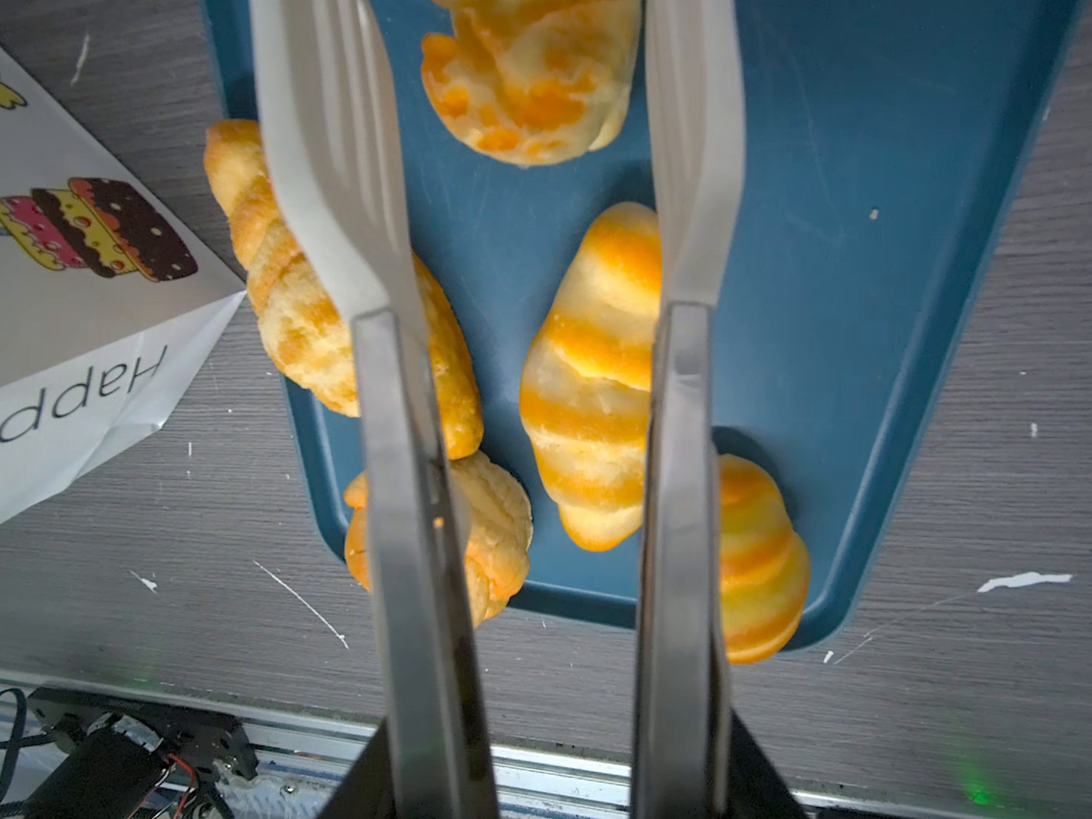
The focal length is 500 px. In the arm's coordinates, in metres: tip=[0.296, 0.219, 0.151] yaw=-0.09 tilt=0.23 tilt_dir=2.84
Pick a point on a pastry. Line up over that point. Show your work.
Pastry: at (587, 364)
Going straight down, the gripper lands at: (617, 435)
Error right in the picture ≈ -0.011 m
Error up in the picture ≈ 0.023 m
Picture right, in the arm's axes = (cos(yaw), sin(yaw)) = (cos(-0.09), sin(-0.09)) = (0.996, -0.090)
Picture up, in the arm's axes = (-sin(yaw), cos(yaw)) = (0.090, 0.996)
Move = error right · picture right + error up · picture up = -0.011 · (0.996, -0.090) + 0.023 · (0.090, 0.996) = (-0.009, 0.024) m
Goal = tip + move = (0.296, 0.219) + (-0.009, 0.024) = (0.287, 0.243) m
Length of the move = √((-0.009)² + 0.024²) = 0.026 m
Lined up to begin with (within 0.02 m)? 0.026 ≥ 0.02, so no
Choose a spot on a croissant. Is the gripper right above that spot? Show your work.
Croissant: at (303, 329)
Going straight down, the gripper lands at: (617, 435)
Error right in the picture ≈ -0.107 m
Error up in the picture ≈ 0.033 m
Picture right, in the arm's axes = (cos(yaw), sin(yaw)) = (cos(-0.09), sin(-0.09)) = (0.996, -0.090)
Picture up, in the arm's axes = (-sin(yaw), cos(yaw)) = (0.090, 0.996)
Move = error right · picture right + error up · picture up = -0.107 · (0.996, -0.090) + 0.033 · (0.090, 0.996) = (-0.104, 0.042) m
Goal = tip + move = (0.296, 0.219) + (-0.104, 0.042) = (0.192, 0.261) m
Length of the move = √((-0.104)² + 0.042²) = 0.112 m
Lined up (within 0.02 m)? 0.112 ≥ 0.02, so no
